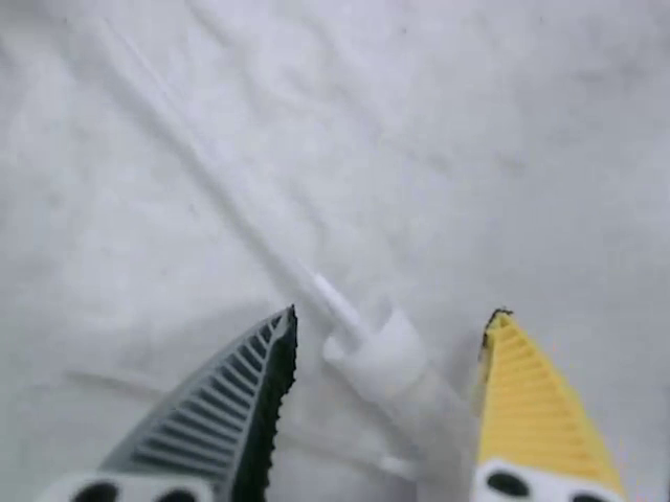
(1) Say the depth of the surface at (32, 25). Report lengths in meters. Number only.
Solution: 0.132
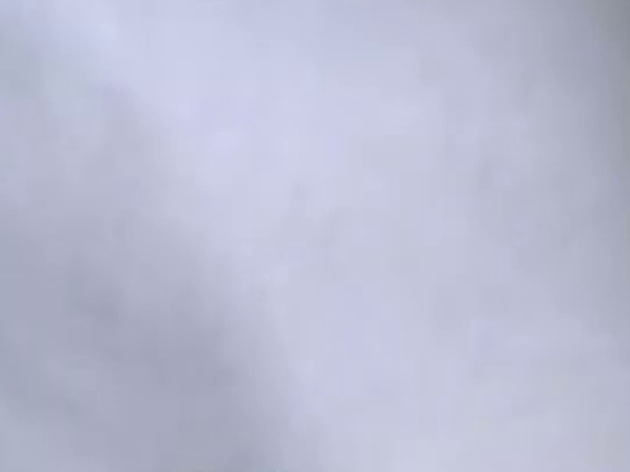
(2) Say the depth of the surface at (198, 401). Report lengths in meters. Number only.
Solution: 0.139
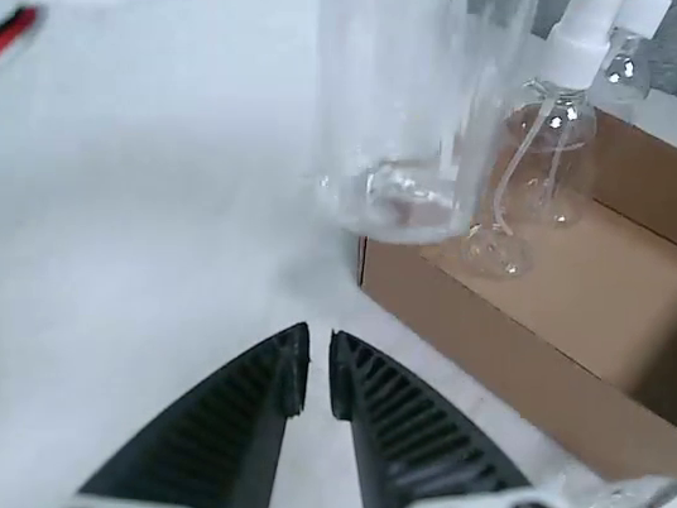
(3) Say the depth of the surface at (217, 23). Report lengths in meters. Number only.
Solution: 0.468
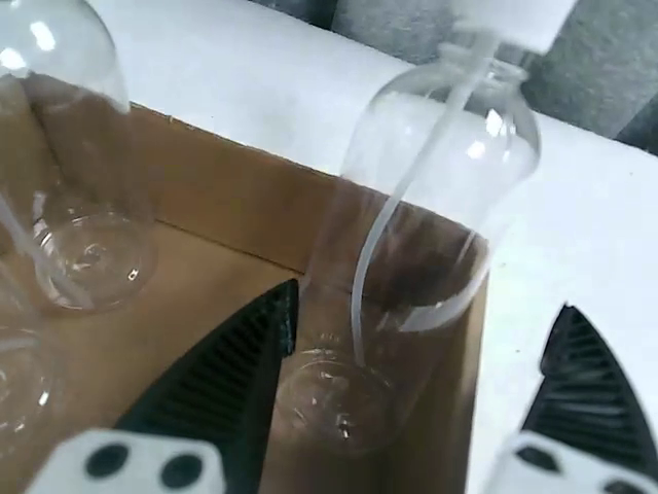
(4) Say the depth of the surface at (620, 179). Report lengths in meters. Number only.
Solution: 0.272
